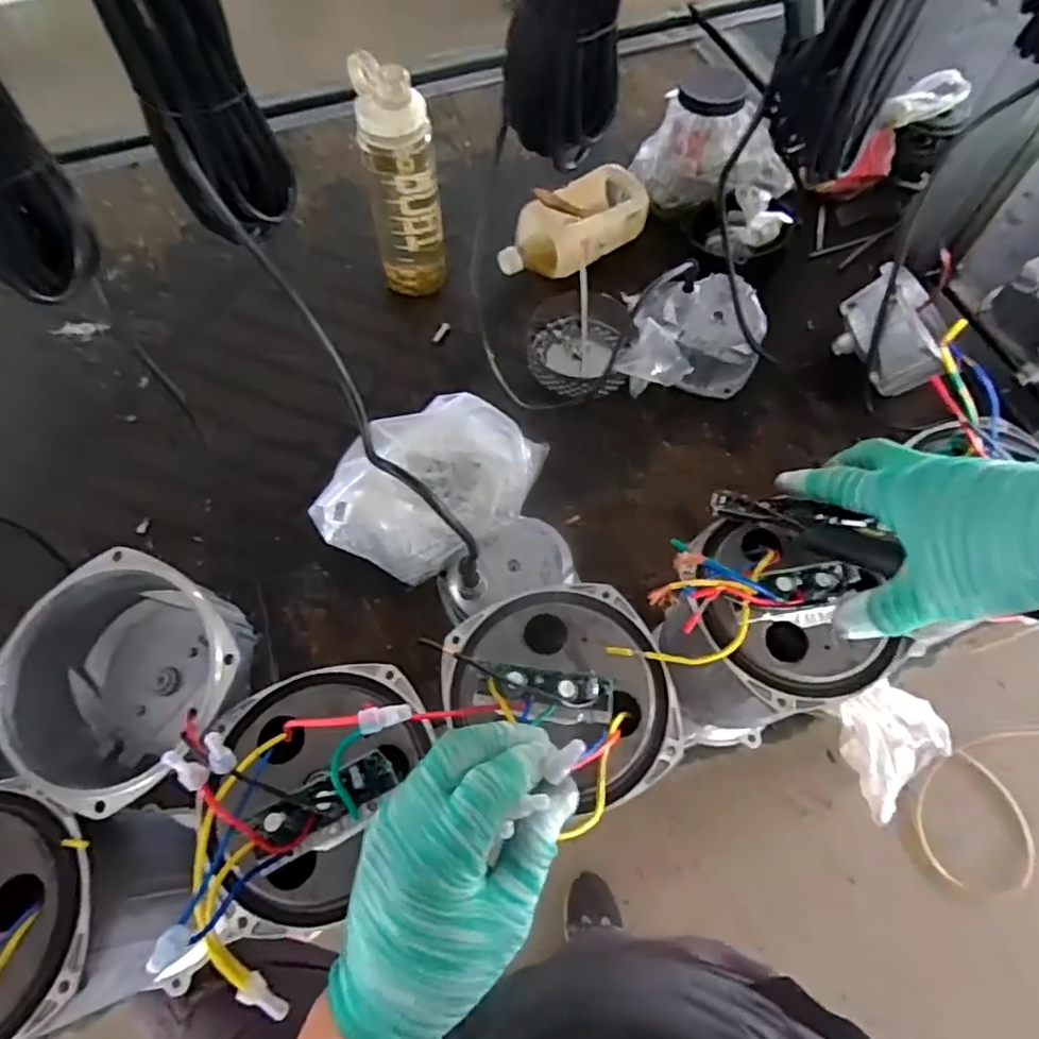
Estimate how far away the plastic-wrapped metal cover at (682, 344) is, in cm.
75.3
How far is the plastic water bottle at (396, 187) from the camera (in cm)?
73.6
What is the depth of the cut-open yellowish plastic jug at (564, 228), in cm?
83.2
